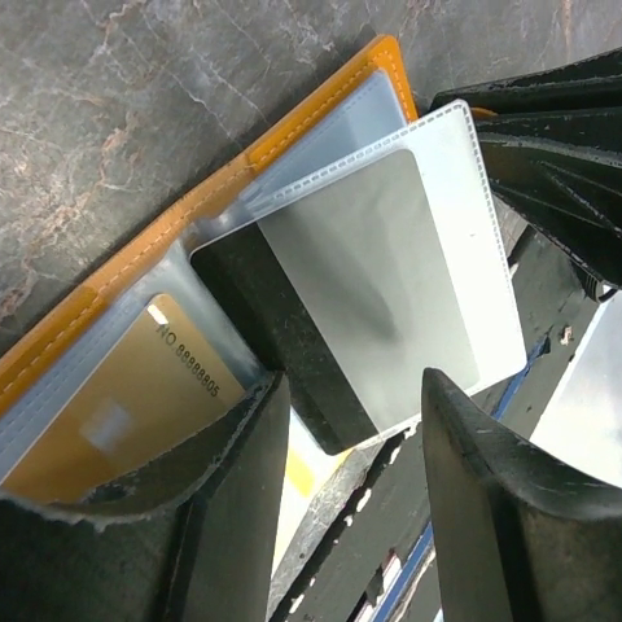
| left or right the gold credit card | left |
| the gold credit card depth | 4.7 inches |
